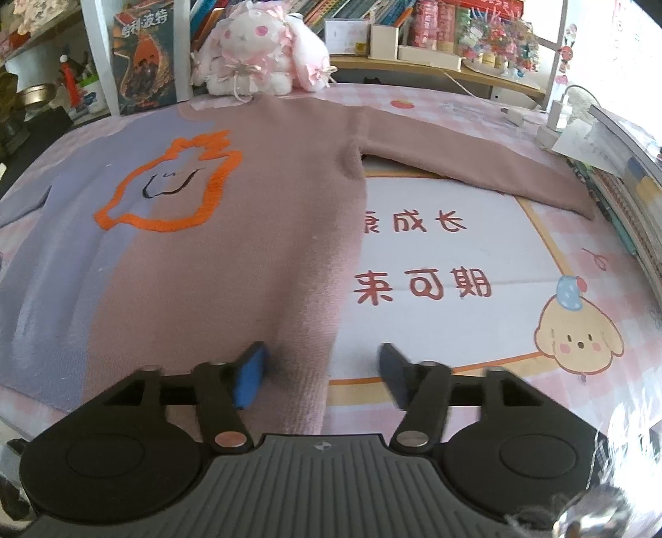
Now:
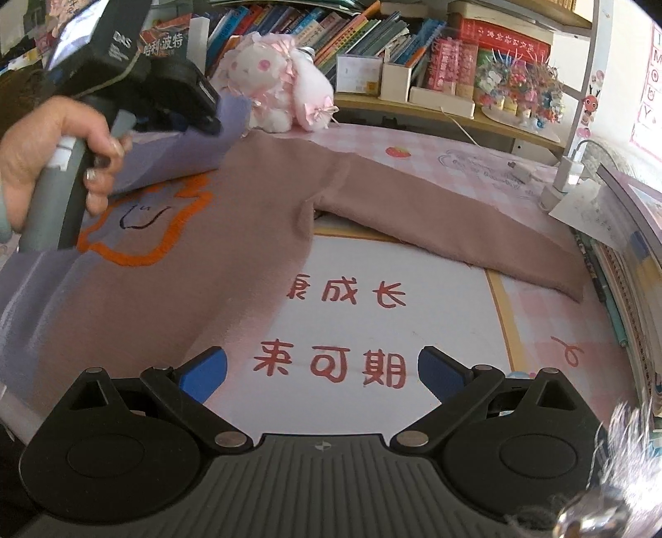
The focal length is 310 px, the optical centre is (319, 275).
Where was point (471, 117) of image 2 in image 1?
[458, 70]
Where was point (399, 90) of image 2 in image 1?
[388, 49]
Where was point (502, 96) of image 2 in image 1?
[484, 50]
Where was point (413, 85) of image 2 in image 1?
[400, 44]
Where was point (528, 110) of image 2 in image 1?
[507, 61]
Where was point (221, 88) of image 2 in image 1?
[212, 58]
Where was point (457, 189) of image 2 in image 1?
[467, 133]
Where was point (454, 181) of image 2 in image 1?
[461, 126]
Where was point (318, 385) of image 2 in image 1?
[424, 305]
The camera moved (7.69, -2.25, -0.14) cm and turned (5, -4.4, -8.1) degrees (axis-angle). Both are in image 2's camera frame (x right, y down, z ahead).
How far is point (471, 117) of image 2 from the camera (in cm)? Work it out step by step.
Same point in image 1: (458, 70)
Lens distortion: too large to triangulate
Estimated depth ≈ 46.3 cm
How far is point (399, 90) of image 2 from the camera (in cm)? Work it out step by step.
Same point in image 1: (388, 49)
Lens distortion: too large to triangulate
Estimated depth ≈ 47.8 cm
